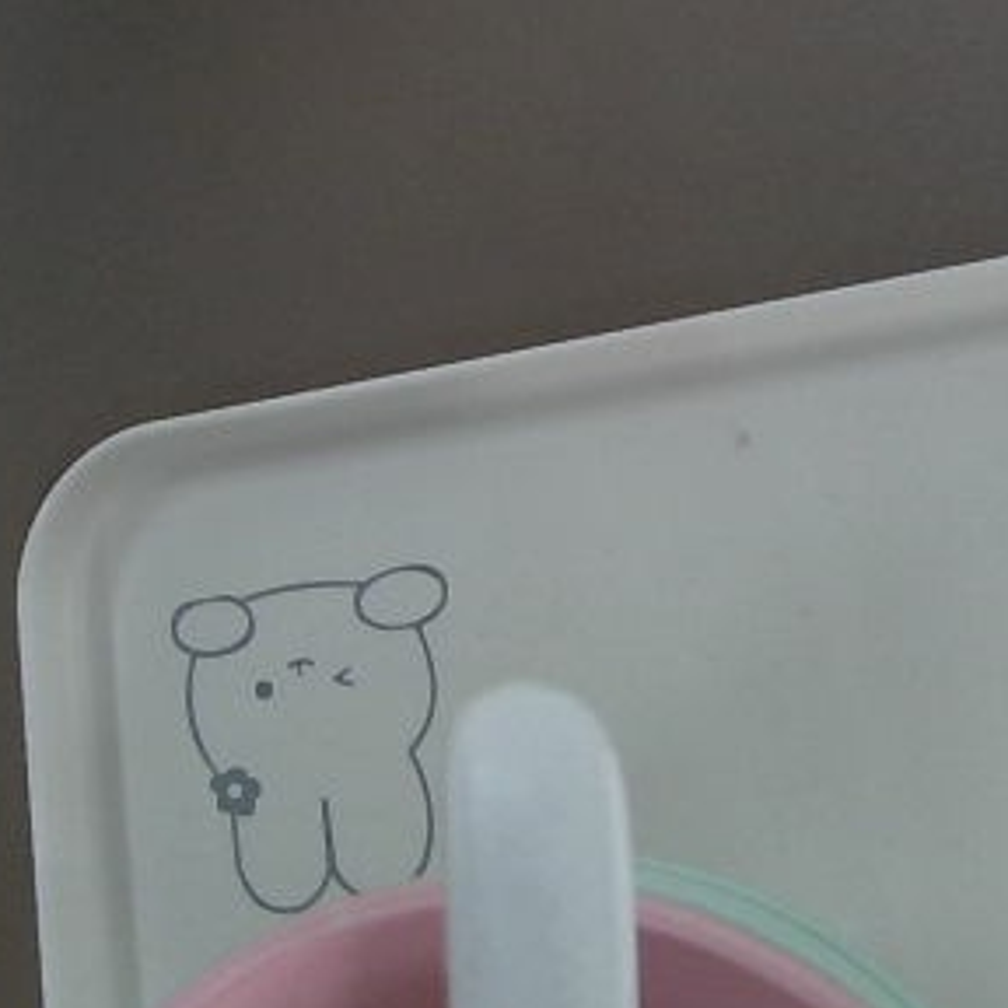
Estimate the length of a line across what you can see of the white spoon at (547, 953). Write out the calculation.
Physical span ≈ 1.7 cm
Edge pixels: (449, 953), (635, 953)
Span in the image = 635 - 449 = 186 px
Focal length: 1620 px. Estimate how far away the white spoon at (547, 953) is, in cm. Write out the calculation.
Depth = focal length · physical span / span in the image = 1620 · 1.7 / 186 = 14.8 cm
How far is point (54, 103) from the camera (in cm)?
36.9
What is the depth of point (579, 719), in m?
0.19
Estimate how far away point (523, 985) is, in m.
0.14
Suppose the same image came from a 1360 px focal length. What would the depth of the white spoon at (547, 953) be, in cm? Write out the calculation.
Depth = focal length · physical span / span in the image = 1360 · 1.7 / 186 = 12.4 cm
